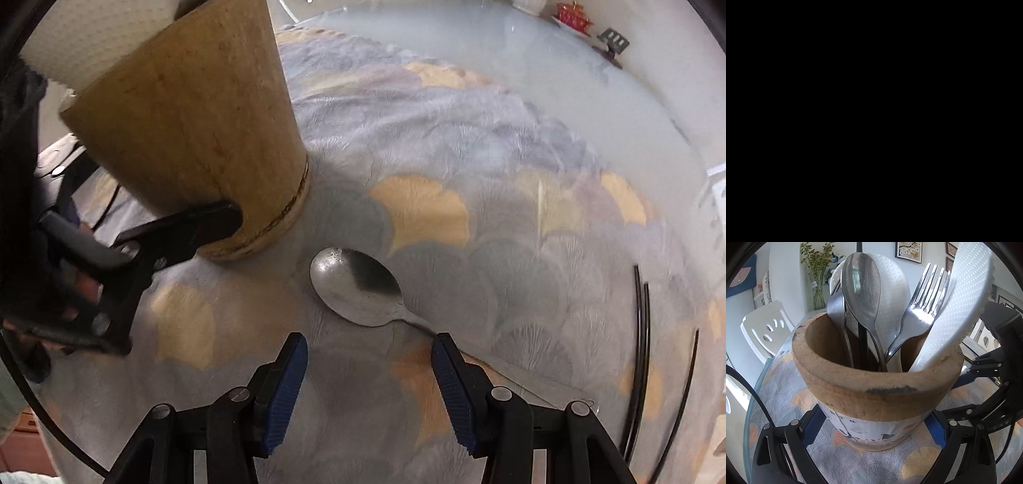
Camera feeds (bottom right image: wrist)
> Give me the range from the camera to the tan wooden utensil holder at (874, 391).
The range from the camera to the tan wooden utensil holder at (874, 391) is 30 mm.
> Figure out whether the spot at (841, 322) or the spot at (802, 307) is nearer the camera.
Of the spot at (802, 307) and the spot at (841, 322), the camera is closer to the spot at (841, 322).
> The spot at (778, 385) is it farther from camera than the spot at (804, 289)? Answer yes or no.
no
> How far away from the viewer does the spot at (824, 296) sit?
Looking through the camera, the spot at (824, 296) is about 666 mm away.
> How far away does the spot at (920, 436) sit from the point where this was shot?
The image puts the spot at (920, 436) at a depth of 115 mm.
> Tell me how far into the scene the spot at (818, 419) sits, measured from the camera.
As far as I can tell, the spot at (818, 419) is 83 mm from the camera.
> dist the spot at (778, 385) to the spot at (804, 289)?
The segment joining the spot at (778, 385) and the spot at (804, 289) has a length of 688 mm.
